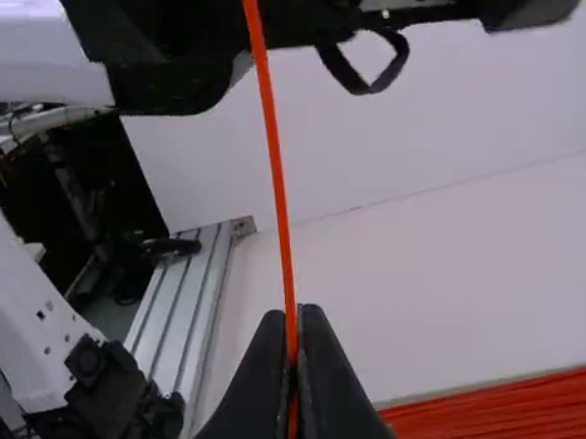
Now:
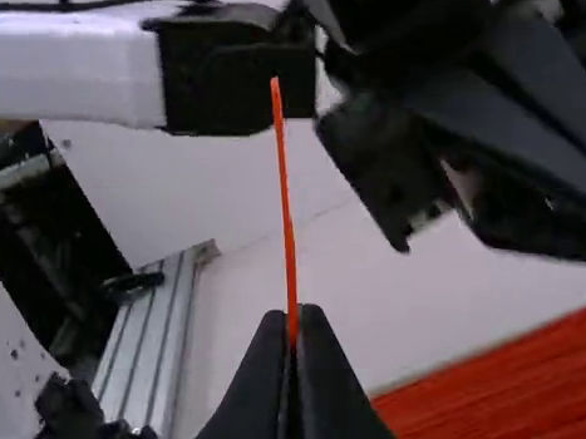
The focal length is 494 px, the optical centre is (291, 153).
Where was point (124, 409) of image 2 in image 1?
[154, 369]
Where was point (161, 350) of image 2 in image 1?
[193, 318]
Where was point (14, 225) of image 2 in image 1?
[52, 163]
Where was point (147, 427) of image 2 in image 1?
[176, 392]
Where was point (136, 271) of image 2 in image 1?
[172, 235]
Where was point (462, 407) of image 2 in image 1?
[489, 431]
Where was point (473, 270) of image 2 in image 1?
[514, 294]
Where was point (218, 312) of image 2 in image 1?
[250, 290]
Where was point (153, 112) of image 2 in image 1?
moved
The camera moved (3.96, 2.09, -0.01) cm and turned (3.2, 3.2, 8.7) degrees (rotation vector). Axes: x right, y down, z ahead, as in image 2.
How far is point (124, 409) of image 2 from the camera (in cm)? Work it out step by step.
In image 1: (154, 369)
Lens distortion: small
Without the rotation = (154, 369) rotated by (-3.2, -3.2, -8.7) degrees = (158, 428)
Parallax in x = 158 - 124 = 34 px
Pixels from centre = 158 - 291 = -133 px
Depth = (focal length · move right - pixels from centre · move ahead) / parallax = (494 · 3.96 - (-133) · (-0.01)) / 34 = (1956.24 - 1.33) / 34 = 1954.91 / 34 = 57.5 cm
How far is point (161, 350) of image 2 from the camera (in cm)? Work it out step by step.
In image 1: (193, 318)
Lens distortion: small
Without the rotation = (193, 318) rotated by (-3.2, -3.2, -8.7) degrees = (191, 367)
Parallax in x = 191 - 161 = 30 px
Pixels from centre = 191 - 291 = -100 px
Depth = (focal length · move right - pixels from centre · move ahead) / parallax = (494 · 3.96 - (-100) · (-0.01)) / 30 = (1956.24 - 1) / 30 = 1955.24 / 30 = 65.2 cm
